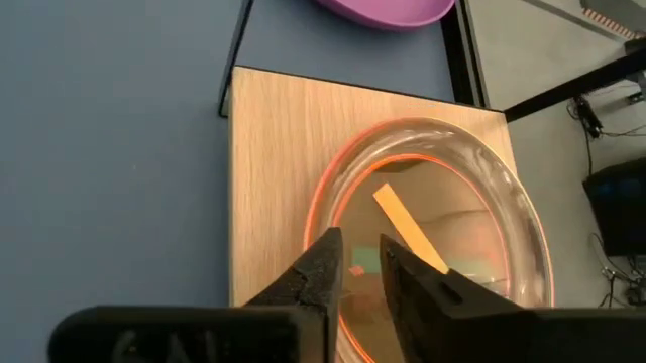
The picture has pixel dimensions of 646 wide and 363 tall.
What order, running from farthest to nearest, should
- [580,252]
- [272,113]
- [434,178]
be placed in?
[580,252]
[434,178]
[272,113]

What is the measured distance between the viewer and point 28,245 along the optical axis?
14.6 centimetres

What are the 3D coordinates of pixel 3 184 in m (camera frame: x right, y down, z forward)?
(-0.146, 0.000, 0.147)

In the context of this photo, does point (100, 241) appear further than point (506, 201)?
No

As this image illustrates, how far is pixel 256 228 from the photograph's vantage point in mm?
146

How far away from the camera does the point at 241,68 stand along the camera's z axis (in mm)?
160

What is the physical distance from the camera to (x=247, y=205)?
146 mm

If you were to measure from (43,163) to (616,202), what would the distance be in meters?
2.275

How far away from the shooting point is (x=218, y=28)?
0.696 ft

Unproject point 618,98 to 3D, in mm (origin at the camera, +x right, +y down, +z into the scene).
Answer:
(1870, -546, 2064)

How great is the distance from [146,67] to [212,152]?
6.2 centimetres

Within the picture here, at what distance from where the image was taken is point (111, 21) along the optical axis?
0.185 metres

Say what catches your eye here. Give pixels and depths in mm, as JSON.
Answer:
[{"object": "orange-brown translucent plate", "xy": [434, 242], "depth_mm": 176}]

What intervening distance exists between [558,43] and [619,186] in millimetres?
984

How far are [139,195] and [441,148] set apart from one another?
0.551 ft

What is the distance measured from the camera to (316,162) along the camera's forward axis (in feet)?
0.538

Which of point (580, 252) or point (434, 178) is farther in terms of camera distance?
point (580, 252)

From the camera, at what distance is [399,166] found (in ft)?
0.584
